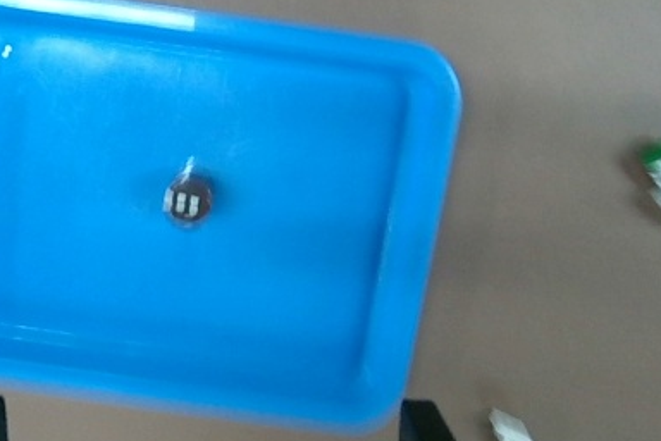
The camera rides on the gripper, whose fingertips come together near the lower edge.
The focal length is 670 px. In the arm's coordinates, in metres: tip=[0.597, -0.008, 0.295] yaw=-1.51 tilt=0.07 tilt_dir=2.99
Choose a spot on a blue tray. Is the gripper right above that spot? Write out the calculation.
Blue tray: at (260, 298)
Spot straight below the gripper: (236, 208)
Gap right in the picture ≈ 0.016 m
Gap up in the picture ≈ -0.065 m
Picture right, in the arm's axes = (cos(yaw), sin(yaw)) = (cos(-1.51), sin(-1.51)) = (0.061, -0.998)
Picture up, in the arm's axes = (-sin(yaw), cos(yaw)) = (0.998, 0.061)
Move = gap right × picture right + gap up × picture up = 0.016 × (0.061, -0.998) + (-0.065) × (0.998, 0.061) = (-0.064, -0.020) m
New position = tip + move = (0.597, -0.008) + (-0.064, -0.020) = (0.533, -0.028) m
Length of the move = √((-0.064)² + (-0.020)²) = 0.067 m
Lined up (within 0.02 m)? 0.067 ≥ 0.02, so no
